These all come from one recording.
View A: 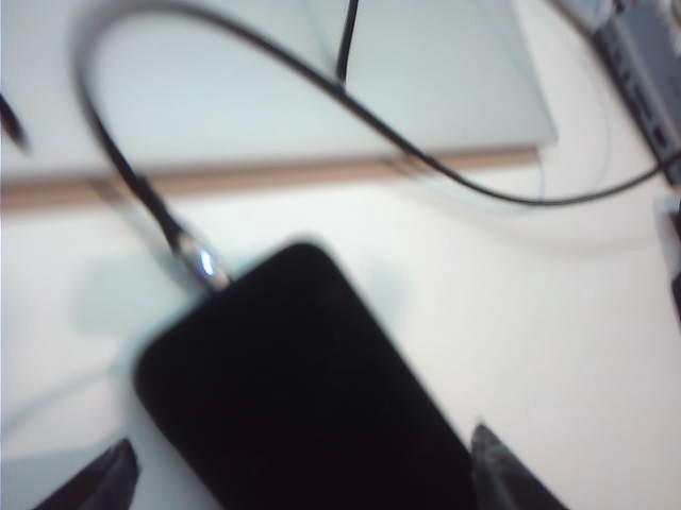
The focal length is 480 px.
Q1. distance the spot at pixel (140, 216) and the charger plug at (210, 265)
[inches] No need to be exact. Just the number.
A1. 1

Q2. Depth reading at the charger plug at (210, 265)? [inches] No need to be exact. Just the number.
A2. 6

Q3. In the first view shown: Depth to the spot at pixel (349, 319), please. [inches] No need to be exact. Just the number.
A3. 7

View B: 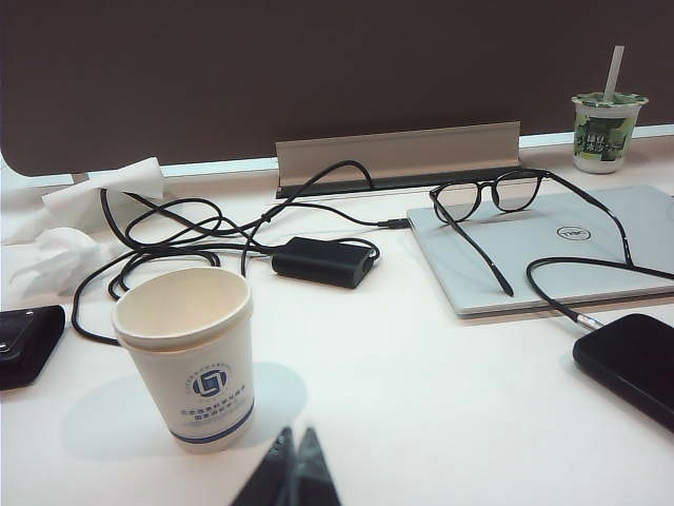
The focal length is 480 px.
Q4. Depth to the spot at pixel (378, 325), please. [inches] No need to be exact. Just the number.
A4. 16

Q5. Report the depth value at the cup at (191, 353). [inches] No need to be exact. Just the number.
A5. 10

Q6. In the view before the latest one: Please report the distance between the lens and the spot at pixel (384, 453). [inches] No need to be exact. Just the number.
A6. 7

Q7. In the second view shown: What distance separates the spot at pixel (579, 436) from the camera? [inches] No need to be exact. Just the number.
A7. 11

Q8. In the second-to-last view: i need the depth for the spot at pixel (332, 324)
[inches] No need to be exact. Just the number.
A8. 7

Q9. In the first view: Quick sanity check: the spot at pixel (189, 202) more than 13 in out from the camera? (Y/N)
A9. N

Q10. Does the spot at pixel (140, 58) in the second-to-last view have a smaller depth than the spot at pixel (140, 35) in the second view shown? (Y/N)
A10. Y

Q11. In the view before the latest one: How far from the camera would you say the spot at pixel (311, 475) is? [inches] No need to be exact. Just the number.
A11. 6

